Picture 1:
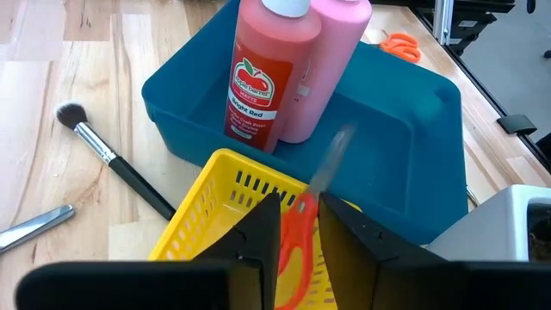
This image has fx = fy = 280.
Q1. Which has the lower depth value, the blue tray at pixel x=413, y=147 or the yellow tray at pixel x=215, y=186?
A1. The yellow tray.

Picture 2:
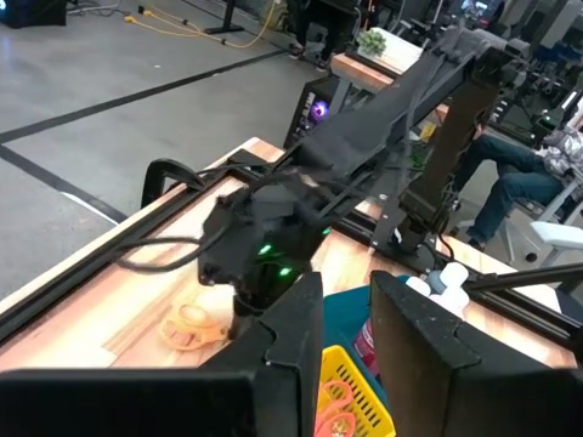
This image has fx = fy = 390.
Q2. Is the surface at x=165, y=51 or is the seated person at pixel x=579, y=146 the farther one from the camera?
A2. The surface at x=165, y=51.

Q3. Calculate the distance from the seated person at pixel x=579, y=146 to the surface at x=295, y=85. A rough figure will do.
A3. 2857 mm.

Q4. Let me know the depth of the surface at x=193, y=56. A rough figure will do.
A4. 3803 mm.

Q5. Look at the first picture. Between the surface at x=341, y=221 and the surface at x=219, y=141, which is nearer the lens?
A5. The surface at x=341, y=221.

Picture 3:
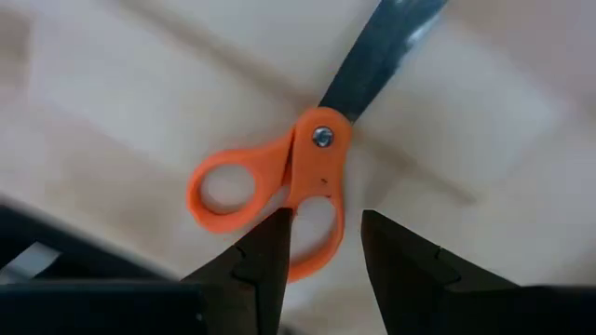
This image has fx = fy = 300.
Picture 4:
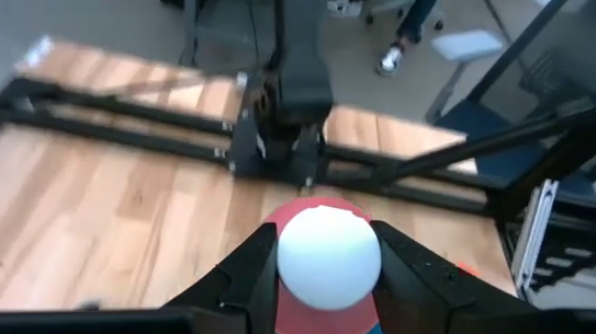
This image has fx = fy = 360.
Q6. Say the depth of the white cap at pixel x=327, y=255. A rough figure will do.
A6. 94 mm.

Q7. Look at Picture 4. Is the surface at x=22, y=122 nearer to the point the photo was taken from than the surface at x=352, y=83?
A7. Yes.

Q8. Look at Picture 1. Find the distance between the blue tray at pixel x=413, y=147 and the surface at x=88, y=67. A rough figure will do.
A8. 361 mm.

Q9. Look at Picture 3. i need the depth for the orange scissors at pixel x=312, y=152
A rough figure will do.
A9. 92 mm.

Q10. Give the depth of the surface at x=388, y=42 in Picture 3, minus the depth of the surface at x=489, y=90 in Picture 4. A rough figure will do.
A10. -1215 mm.

